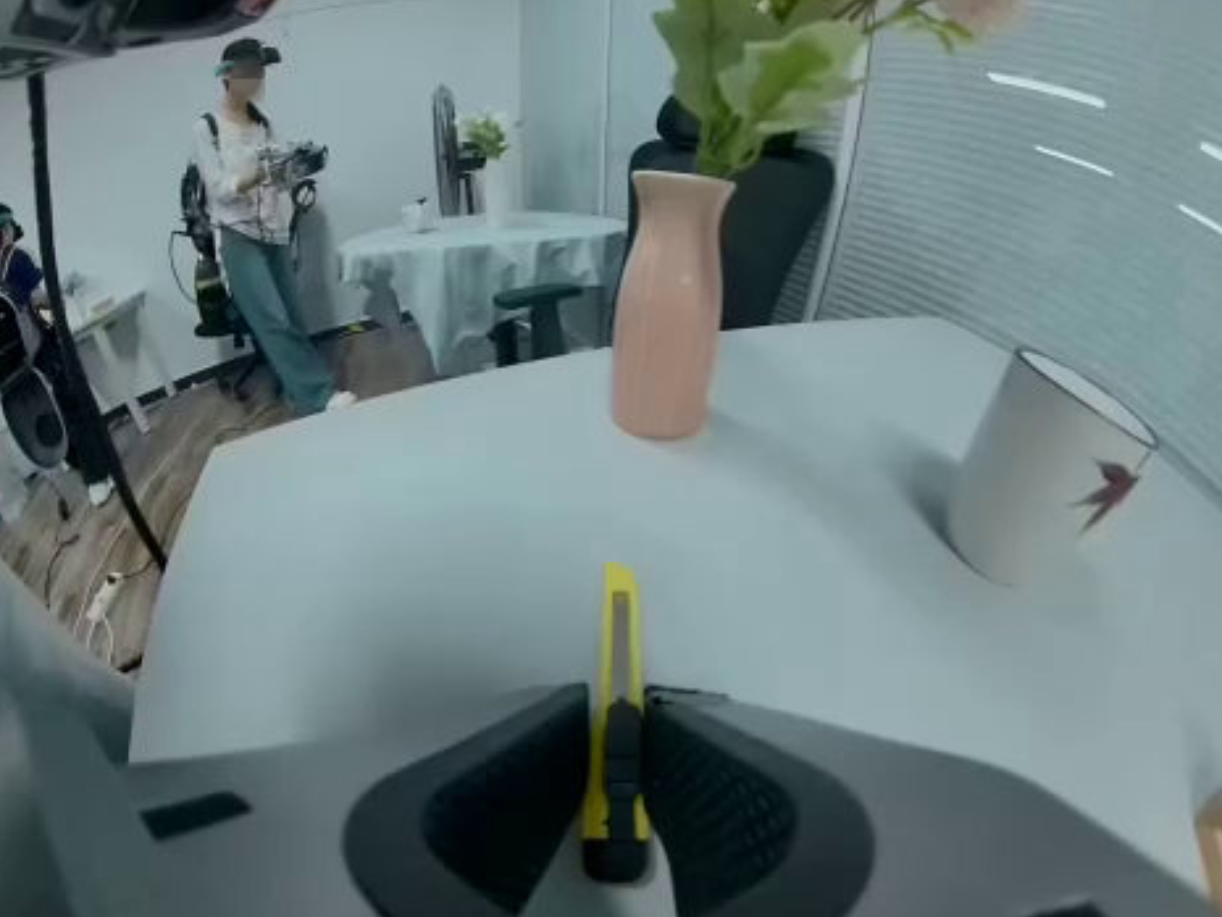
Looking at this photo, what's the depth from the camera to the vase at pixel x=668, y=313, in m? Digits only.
0.178
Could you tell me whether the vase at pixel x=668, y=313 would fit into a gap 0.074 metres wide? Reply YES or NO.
YES
